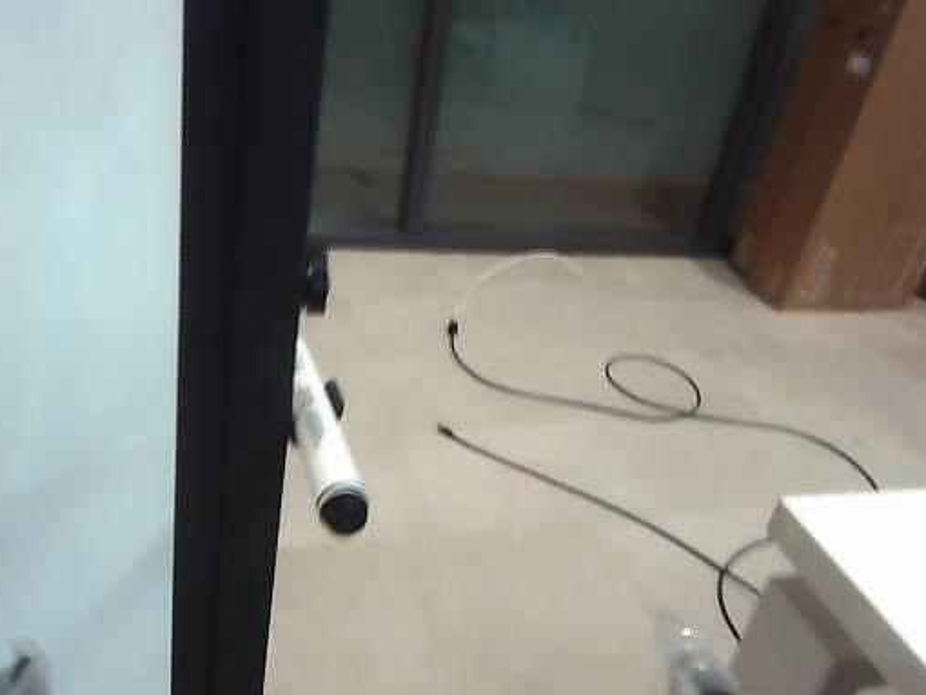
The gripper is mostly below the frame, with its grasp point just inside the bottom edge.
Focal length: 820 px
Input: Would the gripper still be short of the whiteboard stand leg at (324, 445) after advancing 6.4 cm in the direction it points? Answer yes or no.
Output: yes
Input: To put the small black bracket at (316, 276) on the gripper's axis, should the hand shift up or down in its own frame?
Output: down
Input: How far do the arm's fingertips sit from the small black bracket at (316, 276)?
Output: 18.4 cm
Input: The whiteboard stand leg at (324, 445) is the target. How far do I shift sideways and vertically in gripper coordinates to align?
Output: 2.9 cm to the left; 8.5 cm down
